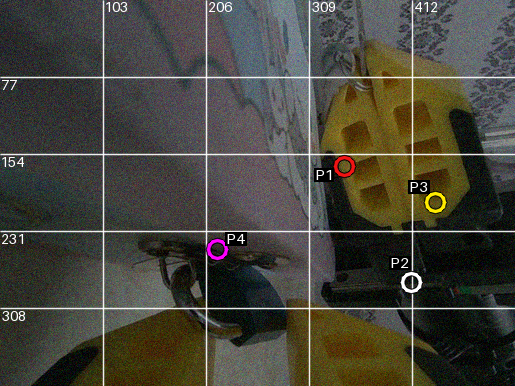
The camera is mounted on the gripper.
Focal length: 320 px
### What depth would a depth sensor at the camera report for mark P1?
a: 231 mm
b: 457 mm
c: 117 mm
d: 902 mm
c

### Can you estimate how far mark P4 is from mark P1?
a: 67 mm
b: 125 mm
a

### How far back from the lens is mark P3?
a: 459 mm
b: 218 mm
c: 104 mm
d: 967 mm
c

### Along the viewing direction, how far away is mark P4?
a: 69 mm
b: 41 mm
a

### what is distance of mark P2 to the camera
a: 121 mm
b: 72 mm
a

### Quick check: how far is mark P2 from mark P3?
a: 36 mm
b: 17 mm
a

